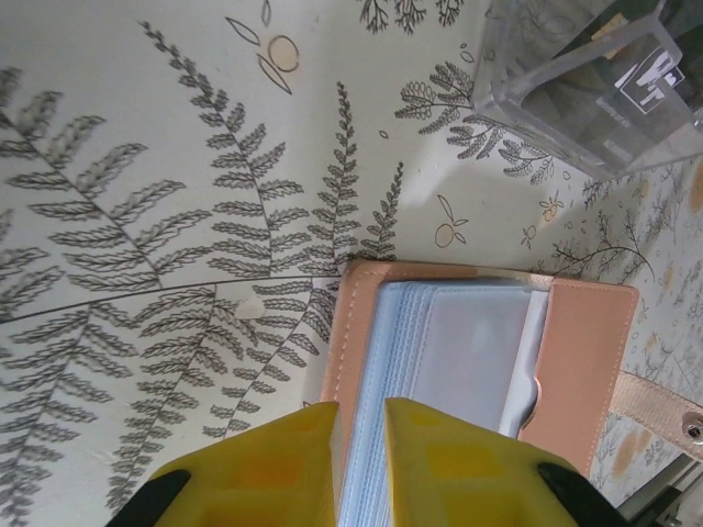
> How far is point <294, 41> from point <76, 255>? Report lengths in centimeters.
About 6.3 centimeters.
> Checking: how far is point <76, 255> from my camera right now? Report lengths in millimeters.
Its depth is about 78 millimeters.
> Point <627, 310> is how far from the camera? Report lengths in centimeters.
Somewhere near 19.5 centimeters.
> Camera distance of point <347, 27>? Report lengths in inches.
About 4.0 inches from the camera.
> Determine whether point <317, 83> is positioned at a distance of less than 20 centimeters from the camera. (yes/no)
Yes.
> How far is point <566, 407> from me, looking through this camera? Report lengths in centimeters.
About 18.7 centimeters from the camera.
